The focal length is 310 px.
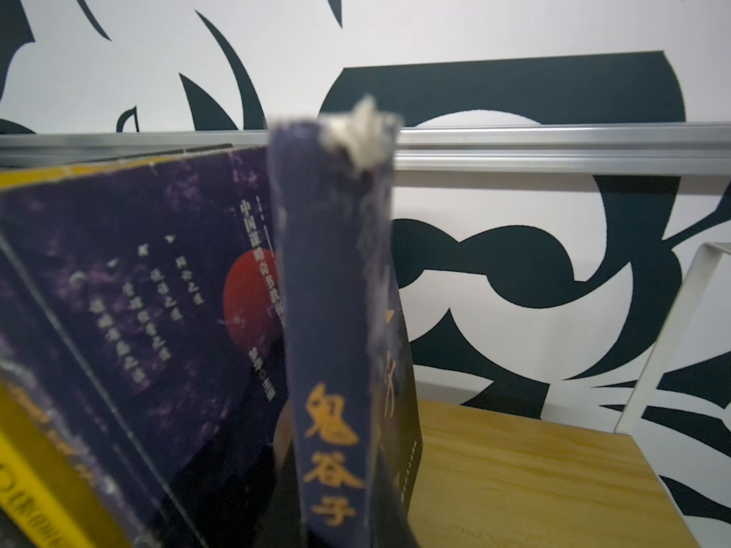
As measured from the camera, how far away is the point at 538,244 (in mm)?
295

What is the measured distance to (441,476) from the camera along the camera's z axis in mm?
216

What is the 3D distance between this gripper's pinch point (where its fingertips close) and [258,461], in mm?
38

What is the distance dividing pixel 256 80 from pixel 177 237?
256 mm

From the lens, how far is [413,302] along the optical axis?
0.345 meters

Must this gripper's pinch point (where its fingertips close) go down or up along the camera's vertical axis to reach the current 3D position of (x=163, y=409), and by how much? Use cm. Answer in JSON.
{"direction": "up", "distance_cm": 1.8}

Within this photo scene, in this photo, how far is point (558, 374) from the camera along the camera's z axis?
1.127 feet

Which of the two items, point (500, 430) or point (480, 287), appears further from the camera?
point (480, 287)

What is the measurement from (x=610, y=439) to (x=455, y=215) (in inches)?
8.19

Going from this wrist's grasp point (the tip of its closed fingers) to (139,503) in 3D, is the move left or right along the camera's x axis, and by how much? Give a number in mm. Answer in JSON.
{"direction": "left", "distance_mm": 49}

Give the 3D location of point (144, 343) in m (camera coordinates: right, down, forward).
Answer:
(-0.056, 0.016, 0.074)

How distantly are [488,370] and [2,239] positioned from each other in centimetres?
38.5

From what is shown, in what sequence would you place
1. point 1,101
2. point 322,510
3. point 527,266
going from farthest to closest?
point 1,101 > point 527,266 > point 322,510

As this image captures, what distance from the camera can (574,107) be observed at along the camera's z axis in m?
0.246

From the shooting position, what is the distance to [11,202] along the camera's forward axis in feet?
0.176

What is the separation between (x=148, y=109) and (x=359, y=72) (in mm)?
225

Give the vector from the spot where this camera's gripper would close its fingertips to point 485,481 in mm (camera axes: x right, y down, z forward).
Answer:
(89, 83, 121)

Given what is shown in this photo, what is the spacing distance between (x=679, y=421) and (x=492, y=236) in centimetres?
27.4

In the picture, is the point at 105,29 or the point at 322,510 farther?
the point at 105,29

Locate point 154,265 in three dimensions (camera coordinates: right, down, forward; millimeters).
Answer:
(-55, -2, 78)

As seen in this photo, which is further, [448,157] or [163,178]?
[448,157]

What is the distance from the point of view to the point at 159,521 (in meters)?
0.075

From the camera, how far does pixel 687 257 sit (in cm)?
27.6

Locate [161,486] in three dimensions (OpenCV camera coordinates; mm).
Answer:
(-53, 52, 76)

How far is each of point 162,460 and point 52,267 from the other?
0.051 meters

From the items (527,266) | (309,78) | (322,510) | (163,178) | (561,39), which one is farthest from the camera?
(527,266)

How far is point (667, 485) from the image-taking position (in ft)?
1.199
